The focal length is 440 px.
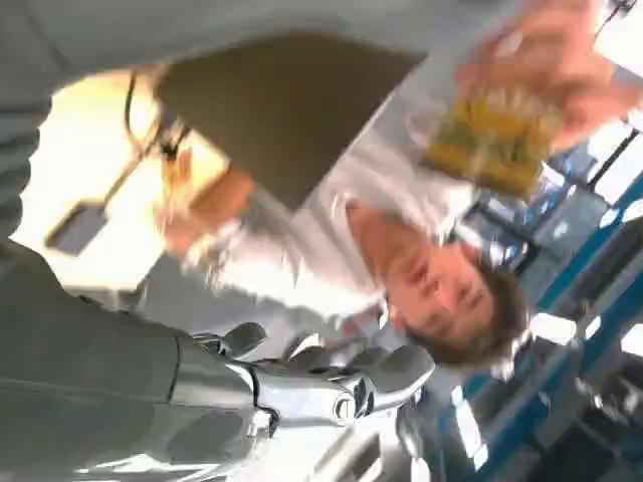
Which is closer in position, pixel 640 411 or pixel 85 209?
pixel 85 209

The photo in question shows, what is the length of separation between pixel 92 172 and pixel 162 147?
0.090 m

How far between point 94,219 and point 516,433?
4.113 meters

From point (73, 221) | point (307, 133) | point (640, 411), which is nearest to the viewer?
point (307, 133)

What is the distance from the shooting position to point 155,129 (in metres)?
0.529

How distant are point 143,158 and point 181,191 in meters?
0.112

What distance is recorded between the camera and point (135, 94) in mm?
473

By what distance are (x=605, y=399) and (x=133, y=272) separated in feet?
6.850

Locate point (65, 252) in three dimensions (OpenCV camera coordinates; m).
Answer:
(-0.301, 0.014, 0.503)

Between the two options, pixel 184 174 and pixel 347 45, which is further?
pixel 184 174

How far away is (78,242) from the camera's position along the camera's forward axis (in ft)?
1.672

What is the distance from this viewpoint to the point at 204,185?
693 millimetres

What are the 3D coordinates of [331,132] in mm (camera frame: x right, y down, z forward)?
(8, -88, 352)

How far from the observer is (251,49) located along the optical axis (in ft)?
1.330

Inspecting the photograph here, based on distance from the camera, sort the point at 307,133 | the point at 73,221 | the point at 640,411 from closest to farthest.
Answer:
the point at 307,133
the point at 73,221
the point at 640,411

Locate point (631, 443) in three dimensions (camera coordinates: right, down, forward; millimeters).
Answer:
(1291, 845, 1810)

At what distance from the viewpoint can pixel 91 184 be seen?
0.499 meters

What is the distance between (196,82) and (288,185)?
158mm

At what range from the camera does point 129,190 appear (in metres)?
0.559

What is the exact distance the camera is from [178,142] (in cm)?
55.1

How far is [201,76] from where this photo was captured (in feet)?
1.376

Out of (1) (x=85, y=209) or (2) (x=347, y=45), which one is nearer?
(2) (x=347, y=45)

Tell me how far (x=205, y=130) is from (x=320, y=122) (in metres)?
0.116
